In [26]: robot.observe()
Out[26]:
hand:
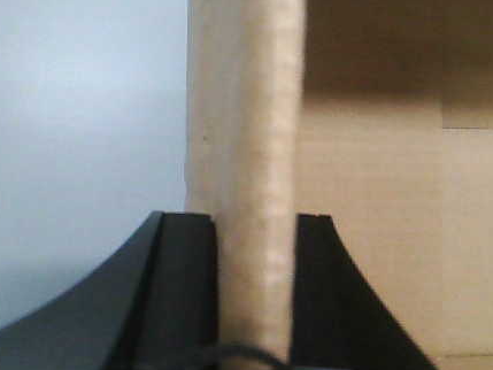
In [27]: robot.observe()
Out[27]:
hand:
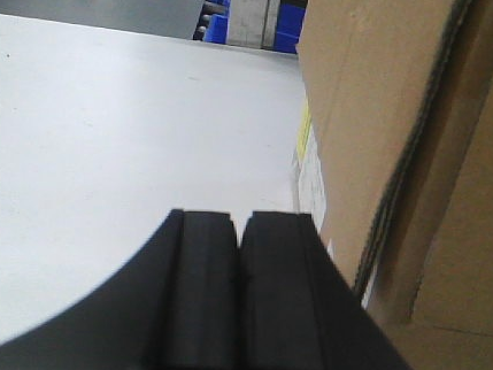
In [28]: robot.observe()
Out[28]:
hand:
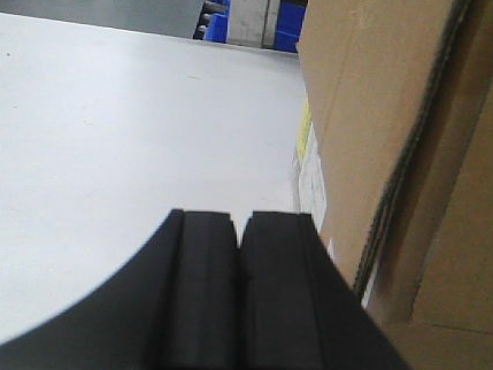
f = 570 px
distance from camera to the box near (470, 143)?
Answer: 5.5 inches
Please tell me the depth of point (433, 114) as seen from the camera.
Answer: 5.7 inches
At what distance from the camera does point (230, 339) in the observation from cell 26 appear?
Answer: 3.4 inches
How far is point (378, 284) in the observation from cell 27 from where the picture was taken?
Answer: 7.0 inches
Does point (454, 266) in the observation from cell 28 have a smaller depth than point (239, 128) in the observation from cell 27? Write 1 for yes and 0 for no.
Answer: 1
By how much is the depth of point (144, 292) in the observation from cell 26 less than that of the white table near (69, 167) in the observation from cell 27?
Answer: 13.8 inches
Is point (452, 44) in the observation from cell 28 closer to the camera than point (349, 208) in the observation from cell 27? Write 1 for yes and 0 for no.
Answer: 1
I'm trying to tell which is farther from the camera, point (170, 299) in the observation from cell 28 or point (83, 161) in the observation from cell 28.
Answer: point (83, 161) in the observation from cell 28
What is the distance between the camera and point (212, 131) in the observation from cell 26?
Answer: 4.7 inches
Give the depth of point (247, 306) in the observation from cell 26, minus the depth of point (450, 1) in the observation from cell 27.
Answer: -1.8 inches
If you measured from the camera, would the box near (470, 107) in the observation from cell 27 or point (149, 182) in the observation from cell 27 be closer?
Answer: the box near (470, 107) in the observation from cell 27
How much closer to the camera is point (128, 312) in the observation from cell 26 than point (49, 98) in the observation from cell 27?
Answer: 17.7 inches
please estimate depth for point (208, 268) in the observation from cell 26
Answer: 3.7 inches
